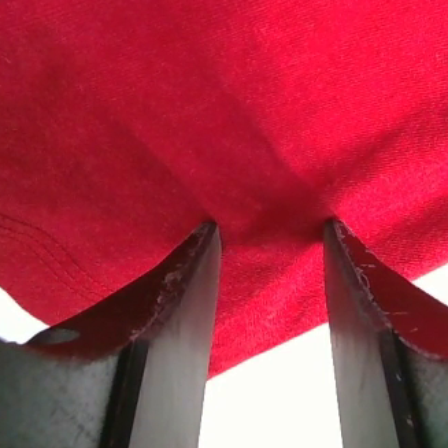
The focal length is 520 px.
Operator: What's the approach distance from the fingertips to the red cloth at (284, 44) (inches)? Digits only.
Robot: 0.6
